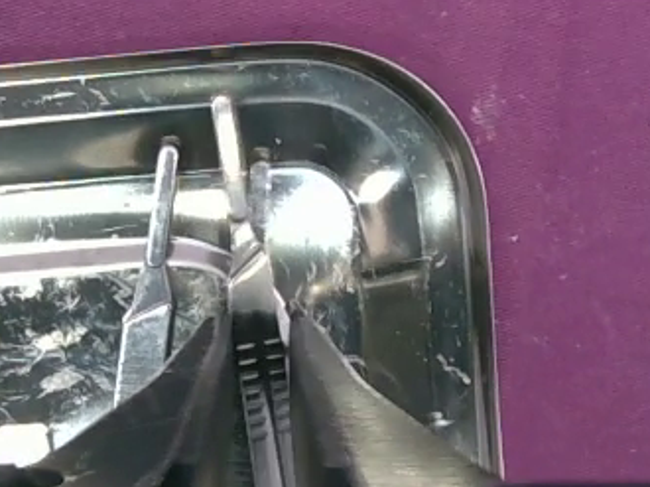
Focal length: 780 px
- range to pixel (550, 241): 156 mm
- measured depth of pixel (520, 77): 152 mm
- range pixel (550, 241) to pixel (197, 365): 78 mm
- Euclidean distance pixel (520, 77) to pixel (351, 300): 54 mm
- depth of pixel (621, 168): 156 mm
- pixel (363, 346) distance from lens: 156 mm
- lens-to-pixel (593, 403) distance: 160 mm
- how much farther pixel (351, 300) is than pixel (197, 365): 41 mm
